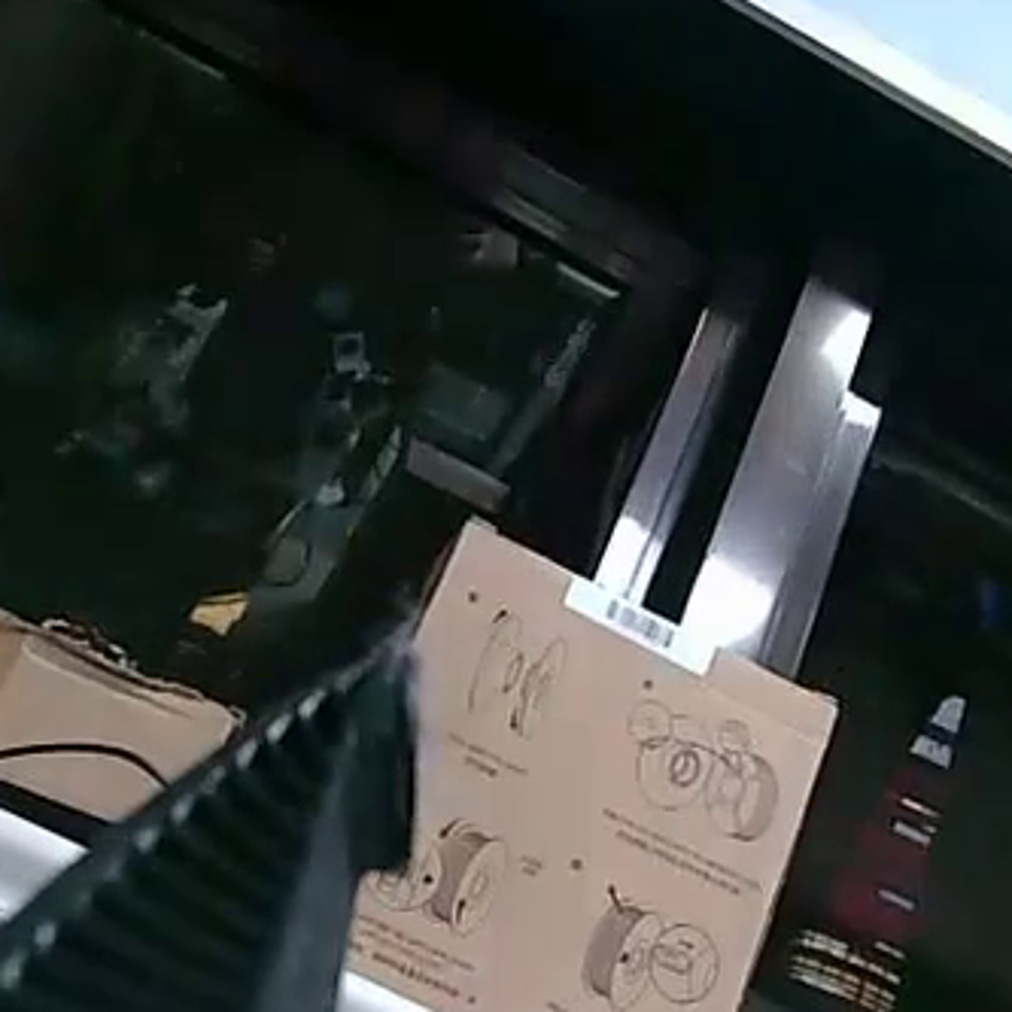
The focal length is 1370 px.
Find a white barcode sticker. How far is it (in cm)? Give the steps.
Location: (636, 624)
Endpoints: (569, 587), (709, 662)
Apparent size = √((709 − 569)² + (662 − 587)²) = 159 px
Physical size ≈ 7.2 cm
Distance from the camera = focal length × physical size / apparent size = 1370 × 7.2 / 159 = 62.0 cm
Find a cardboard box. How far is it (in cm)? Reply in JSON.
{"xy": [618, 776], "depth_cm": 58.3}
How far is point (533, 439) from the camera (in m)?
0.801
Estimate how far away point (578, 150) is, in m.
0.808
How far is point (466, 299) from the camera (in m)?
0.814
